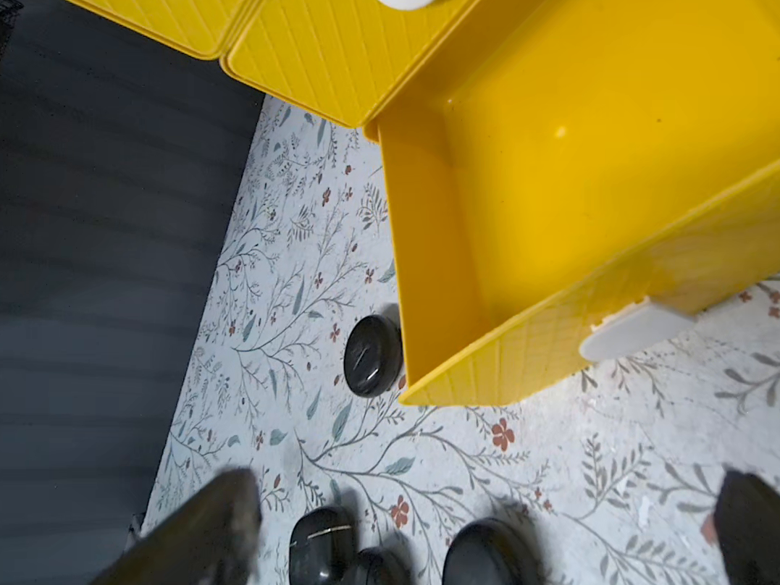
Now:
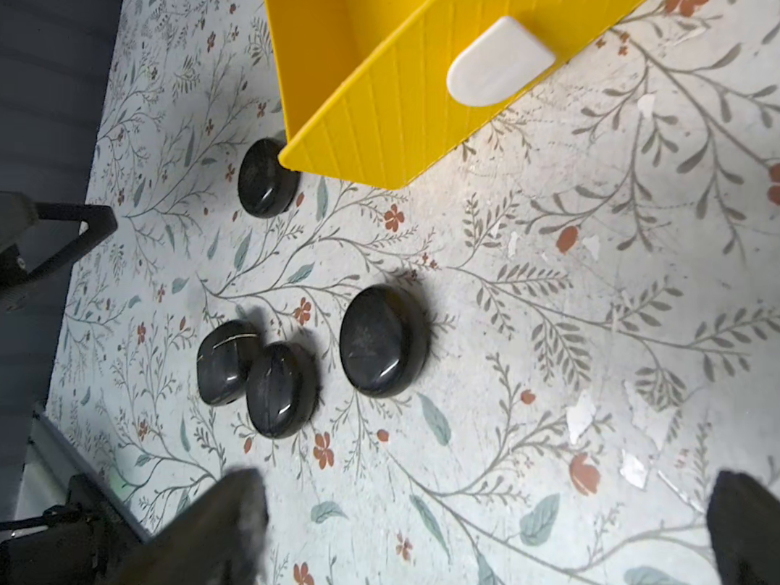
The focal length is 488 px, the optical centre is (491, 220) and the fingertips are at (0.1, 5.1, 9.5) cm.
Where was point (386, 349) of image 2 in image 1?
out of view
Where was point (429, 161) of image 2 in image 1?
[544, 384]
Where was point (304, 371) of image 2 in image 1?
out of view
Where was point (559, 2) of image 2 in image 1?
[704, 274]
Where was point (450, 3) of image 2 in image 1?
[590, 289]
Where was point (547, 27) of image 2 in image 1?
[689, 292]
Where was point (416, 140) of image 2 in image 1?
[534, 372]
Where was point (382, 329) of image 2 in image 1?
out of view
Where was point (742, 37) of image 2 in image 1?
out of view
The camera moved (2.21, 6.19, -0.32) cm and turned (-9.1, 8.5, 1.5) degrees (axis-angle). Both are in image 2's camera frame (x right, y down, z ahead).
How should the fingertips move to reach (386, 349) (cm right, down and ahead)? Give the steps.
In image 1: out of view, so can't triangulate
Depth ≈ 22.0 cm
Right of the camera ≈ -4.7 cm
Down from the camera ≈ 5.4 cm
From the fingertips = (right, down, depth) − fingertips = (-4.7, 5.4, 22.0) − (0.1, 5.1, 9.5) = (-4.8, 0.3, 12.5) cm
Between the fingers? no
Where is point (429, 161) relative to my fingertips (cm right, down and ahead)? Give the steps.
In image 1: (544, 384)
Lens distortion: small, but non-square pixels can throw off triangulation
Depth ≈ 24.1 cm
Right of the camera ≈ -3.1 cm
Down from the camera ≈ -2.7 cm
From the fingertips = (right, down, depth) − fingertips = (-3.1, -2.7, 24.1) − (0.1, 5.1, 9.5) = (-3.2, -7.8, 14.6) cm
Between the fingers? no
